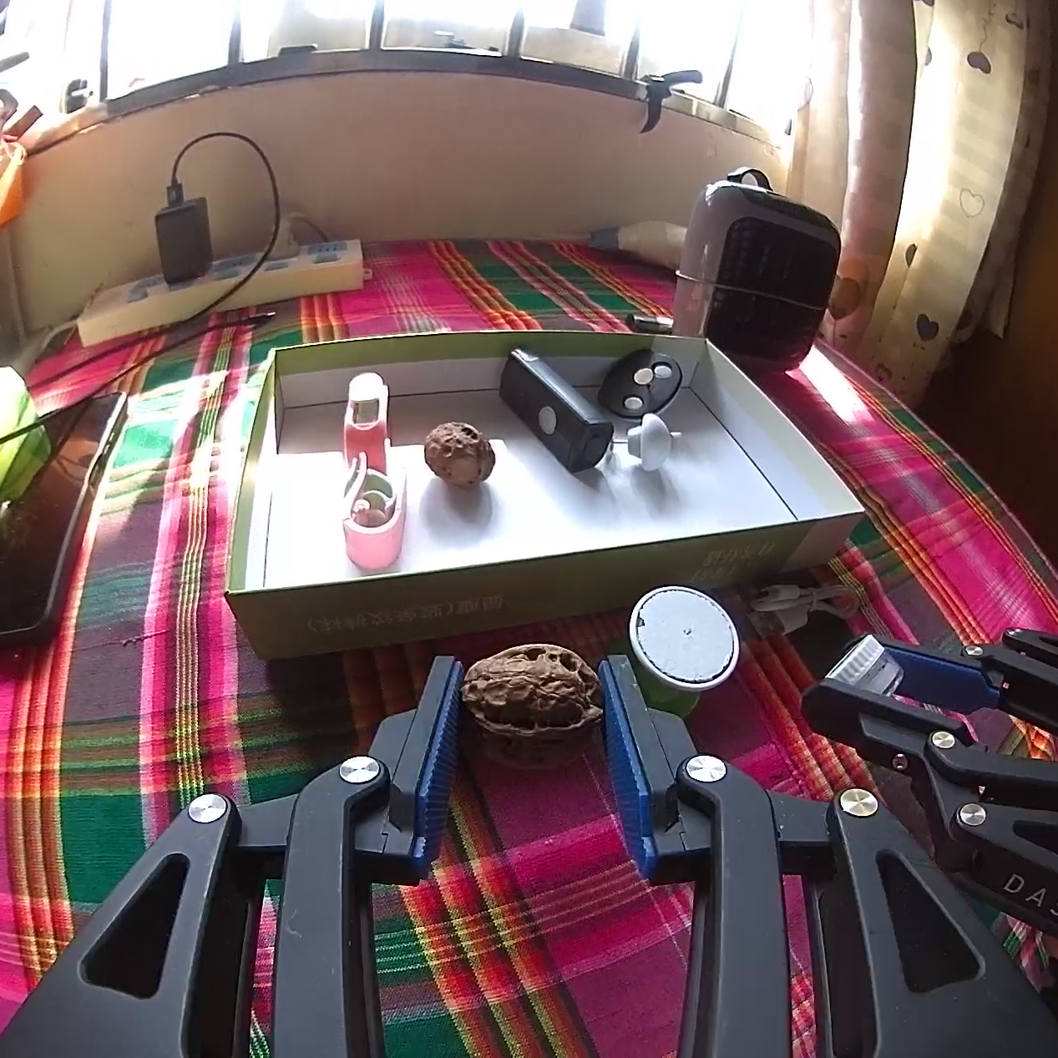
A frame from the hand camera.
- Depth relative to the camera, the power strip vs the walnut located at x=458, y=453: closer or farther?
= farther
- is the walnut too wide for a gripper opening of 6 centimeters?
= no
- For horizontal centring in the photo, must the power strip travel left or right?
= right
